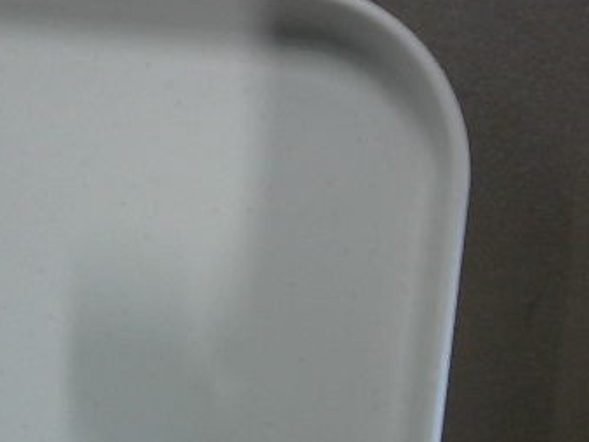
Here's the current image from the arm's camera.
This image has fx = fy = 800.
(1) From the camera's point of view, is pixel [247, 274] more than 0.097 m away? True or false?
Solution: true
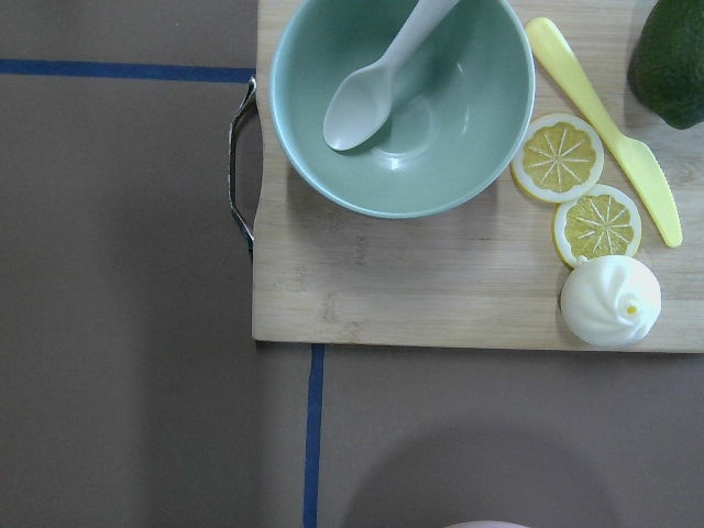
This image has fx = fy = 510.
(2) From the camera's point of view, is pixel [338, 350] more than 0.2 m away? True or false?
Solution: true
